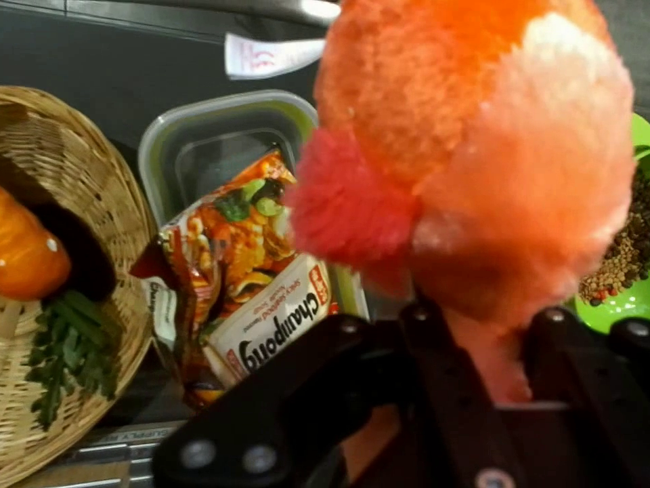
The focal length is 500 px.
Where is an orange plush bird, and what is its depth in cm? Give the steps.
Pixel: (460, 195)
Edge pixels: (308, 143), (624, 220)
Size in the image = √((624 - 308)² + (220 - 143)²) = 325 px
True size ≈ 7.9 cm
Distance = focal length · true size / size in the image = 500 · 7.9 / 325 = 12.2 cm
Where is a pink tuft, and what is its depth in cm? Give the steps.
Pixel: (352, 209)
Edge pixels: (298, 179), (411, 230)
Size in the image = √((411 - 298)² + (230 - 179)²) = 124 px
True size ≈ 3.2 cm
Distance = focal length · true size / size in the image = 500 · 3.2 / 124 = 12.9 cm
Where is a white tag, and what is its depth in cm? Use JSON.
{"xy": [258, 59], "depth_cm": 34.7}
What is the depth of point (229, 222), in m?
0.29
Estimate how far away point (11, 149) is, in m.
0.29
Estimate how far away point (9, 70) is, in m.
0.30
